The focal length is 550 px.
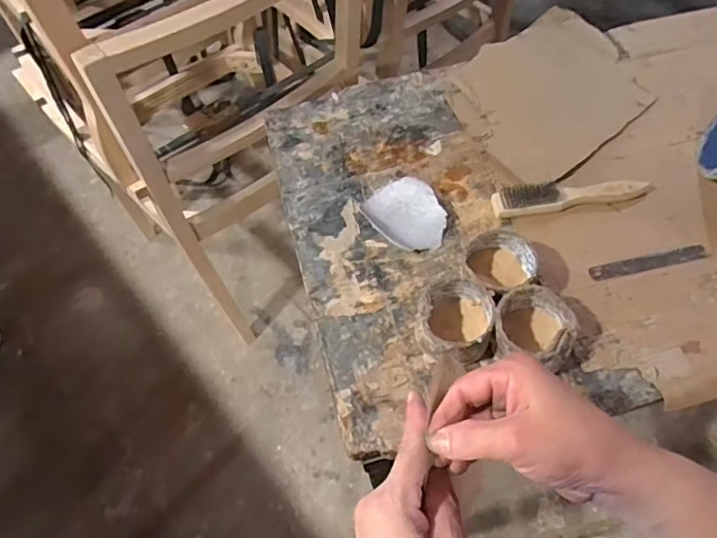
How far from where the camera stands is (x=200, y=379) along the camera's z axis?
58.22 inches

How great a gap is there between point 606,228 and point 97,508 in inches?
50.11

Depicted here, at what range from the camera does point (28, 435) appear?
1.462 metres

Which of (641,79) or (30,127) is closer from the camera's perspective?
(641,79)

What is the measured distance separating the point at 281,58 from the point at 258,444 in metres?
1.054

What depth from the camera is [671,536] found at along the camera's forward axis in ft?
0.909

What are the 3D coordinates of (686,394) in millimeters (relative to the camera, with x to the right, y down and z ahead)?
(335, 128, 532)

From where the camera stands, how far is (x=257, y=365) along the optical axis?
148.4 centimetres

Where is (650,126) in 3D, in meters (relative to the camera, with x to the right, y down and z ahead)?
(0.411, -0.200, 0.738)

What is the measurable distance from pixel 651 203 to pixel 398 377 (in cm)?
39.8

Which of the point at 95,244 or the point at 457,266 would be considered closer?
the point at 457,266

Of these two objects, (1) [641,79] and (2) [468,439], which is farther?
(1) [641,79]

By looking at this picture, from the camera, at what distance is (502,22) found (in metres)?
1.603

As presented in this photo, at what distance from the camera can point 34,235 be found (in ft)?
6.131

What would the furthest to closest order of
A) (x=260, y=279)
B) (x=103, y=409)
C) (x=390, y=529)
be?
1. (x=260, y=279)
2. (x=103, y=409)
3. (x=390, y=529)

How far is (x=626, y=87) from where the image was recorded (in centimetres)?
79.3

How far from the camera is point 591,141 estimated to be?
728mm

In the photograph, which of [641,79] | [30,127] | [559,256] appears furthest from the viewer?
[30,127]

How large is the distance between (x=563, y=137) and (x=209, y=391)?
1.096 metres

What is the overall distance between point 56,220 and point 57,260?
17.2cm

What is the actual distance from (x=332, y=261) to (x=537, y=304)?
246 mm

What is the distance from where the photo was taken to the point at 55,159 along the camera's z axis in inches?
80.67

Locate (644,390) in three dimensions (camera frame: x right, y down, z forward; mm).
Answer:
(293, 125, 537)
